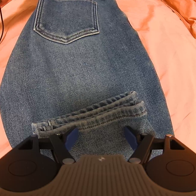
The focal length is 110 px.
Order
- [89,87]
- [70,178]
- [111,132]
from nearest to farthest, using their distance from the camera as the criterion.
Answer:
1. [70,178]
2. [111,132]
3. [89,87]

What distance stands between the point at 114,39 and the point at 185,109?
0.20 metres

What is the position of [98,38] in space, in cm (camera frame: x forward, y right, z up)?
(18.0, -0.1, 10.6)

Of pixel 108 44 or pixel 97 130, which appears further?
pixel 108 44

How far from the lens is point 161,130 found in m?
0.14

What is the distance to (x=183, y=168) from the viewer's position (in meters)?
0.04

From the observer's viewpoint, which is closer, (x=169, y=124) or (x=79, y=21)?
(x=169, y=124)

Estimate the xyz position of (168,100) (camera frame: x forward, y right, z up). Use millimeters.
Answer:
(185, 135, -5)

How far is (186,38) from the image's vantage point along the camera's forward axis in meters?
0.26

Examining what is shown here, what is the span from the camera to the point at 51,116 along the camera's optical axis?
14.6 centimetres

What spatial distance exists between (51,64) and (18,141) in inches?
5.01

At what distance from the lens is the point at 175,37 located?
0.24 m

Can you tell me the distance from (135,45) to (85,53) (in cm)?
9.6

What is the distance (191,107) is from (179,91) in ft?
0.17

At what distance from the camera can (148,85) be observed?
0.17 meters

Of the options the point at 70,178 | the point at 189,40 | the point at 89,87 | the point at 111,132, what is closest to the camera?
the point at 70,178

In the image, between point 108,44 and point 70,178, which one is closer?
point 70,178

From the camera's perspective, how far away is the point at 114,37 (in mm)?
185

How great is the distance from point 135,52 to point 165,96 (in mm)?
101

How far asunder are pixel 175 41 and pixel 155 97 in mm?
222

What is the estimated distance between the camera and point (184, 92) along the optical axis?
0.20 meters

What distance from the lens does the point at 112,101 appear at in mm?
154

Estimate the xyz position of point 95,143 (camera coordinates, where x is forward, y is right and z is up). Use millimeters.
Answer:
(134, -4, -57)
